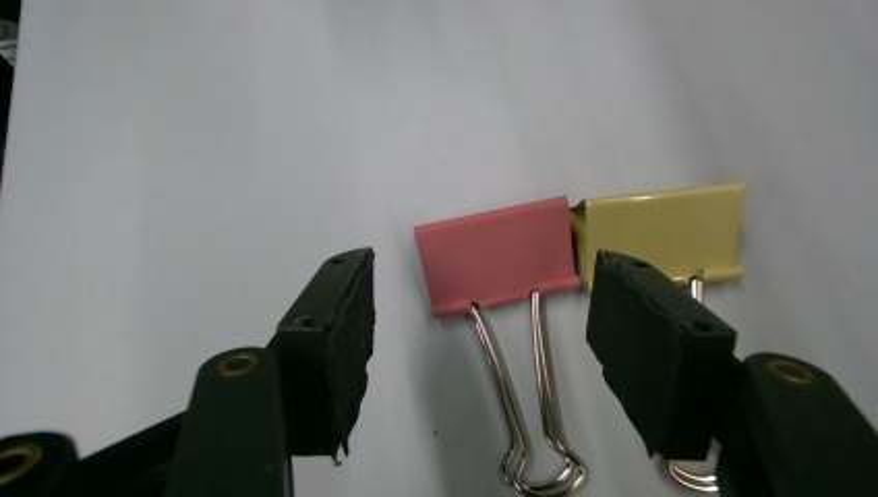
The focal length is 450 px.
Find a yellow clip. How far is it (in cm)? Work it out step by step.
Position in the image: (676, 226)
Endpoints: (576, 241), (737, 231)
Span in pixels = √((737 - 576)² + (241 - 231)²) = 161 px
True span ≈ 4.2 cm
Depth = focal length · true span / span in pixels = 450 · 4.2 / 161 = 11.7 cm
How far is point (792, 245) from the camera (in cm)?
13.2
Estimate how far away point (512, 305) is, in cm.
13.2
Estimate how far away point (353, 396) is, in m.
0.078
